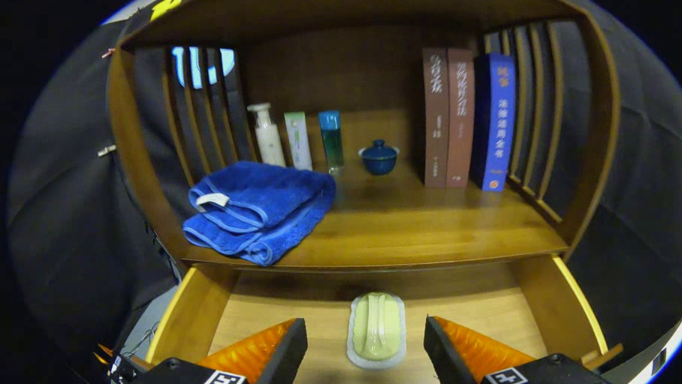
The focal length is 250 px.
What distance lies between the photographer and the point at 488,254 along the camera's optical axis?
0.751ft

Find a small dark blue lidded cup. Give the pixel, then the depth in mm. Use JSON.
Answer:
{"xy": [379, 157], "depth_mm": 416}

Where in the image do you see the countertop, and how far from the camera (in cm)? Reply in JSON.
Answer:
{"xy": [422, 233], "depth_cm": 28.4}

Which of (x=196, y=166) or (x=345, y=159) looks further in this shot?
(x=345, y=159)

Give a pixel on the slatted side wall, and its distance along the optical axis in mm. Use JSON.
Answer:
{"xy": [540, 107], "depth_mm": 253}

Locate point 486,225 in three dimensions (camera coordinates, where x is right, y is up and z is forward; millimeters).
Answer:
(188, -46, 277)

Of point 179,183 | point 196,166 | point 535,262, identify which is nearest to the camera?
point 535,262

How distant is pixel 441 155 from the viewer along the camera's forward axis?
1.179ft

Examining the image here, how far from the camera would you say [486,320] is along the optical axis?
0.238 m

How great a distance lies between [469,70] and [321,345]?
478 millimetres

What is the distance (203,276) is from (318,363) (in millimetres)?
213

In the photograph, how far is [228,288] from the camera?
0.351m

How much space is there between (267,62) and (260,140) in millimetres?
217

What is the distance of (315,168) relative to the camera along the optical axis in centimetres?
52.5

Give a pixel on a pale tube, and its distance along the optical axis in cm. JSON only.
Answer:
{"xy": [298, 140], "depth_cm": 44.9}

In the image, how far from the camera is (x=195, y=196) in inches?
12.44

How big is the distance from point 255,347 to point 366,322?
0.671 ft

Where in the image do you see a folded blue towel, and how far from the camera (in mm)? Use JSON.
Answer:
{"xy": [258, 210], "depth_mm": 269}

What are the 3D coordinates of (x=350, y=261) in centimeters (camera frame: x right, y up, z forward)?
(0.9, -8.5, 25.7)

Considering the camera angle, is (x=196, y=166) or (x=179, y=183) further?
(x=179, y=183)

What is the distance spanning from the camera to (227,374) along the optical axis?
2.34 inches

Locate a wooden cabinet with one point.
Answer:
[602, 131]

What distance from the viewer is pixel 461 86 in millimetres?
296
